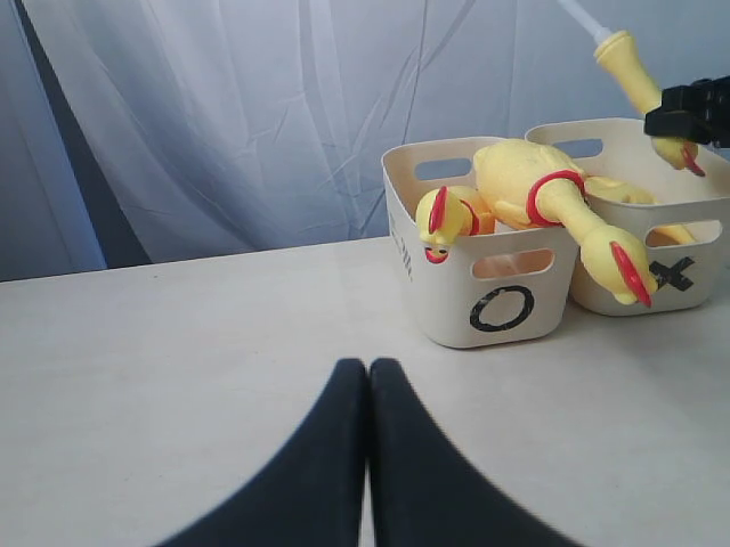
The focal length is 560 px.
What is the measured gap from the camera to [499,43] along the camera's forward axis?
2.727ft

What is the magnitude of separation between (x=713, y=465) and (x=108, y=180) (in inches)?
37.59

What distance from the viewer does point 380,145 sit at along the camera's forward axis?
2.911ft

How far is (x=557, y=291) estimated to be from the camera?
1.837ft

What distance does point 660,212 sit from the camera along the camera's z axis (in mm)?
538

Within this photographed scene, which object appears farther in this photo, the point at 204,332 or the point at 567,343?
the point at 204,332

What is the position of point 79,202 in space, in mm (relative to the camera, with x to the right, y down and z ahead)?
(-521, -83, 1038)

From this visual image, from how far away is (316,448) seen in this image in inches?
3.19

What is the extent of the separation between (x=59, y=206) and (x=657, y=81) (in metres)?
1.05

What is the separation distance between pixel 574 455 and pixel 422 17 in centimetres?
59.5

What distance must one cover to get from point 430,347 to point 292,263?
0.805 feet

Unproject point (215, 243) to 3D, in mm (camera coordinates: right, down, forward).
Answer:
(-278, -8, 1052)

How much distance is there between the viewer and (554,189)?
1.557ft

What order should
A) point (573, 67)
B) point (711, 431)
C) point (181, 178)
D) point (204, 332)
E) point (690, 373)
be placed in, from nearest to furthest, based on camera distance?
1. point (711, 431)
2. point (690, 373)
3. point (204, 332)
4. point (573, 67)
5. point (181, 178)

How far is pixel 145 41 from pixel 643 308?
742 mm

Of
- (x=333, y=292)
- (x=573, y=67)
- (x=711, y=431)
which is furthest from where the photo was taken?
(x=573, y=67)

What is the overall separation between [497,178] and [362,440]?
0.48 metres

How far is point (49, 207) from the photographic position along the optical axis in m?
1.05

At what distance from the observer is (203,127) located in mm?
882

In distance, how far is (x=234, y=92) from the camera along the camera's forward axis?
83.7 cm

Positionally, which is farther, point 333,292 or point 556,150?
point 333,292

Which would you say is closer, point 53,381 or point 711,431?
point 711,431

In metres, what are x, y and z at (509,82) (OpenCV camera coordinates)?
(0.224, -0.254, 0.867)
